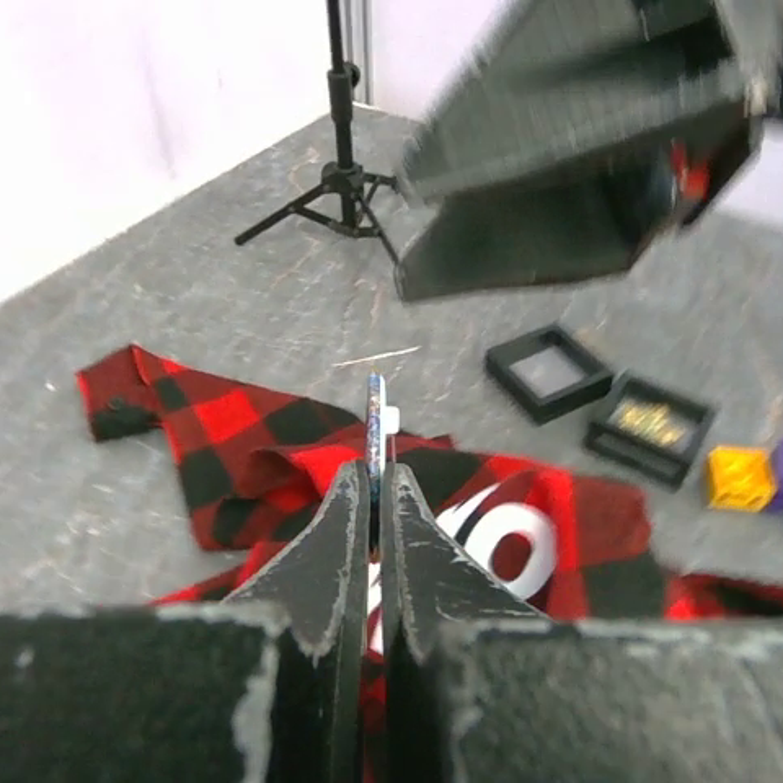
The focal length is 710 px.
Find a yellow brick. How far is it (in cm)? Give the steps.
Location: (739, 465)
Edges: (707, 479), (775, 479)
Apparent size = 775 − 707 = 68 px
Real size ≈ 4.2 cm
Depth = focal length × real size ÷ apparent size = 710 × 4.2 ÷ 68 = 43.9 cm
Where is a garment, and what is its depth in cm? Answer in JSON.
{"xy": [278, 449], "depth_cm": 38.1}
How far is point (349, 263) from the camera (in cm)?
64.5
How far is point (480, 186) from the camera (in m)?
0.166
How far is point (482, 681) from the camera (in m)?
0.032
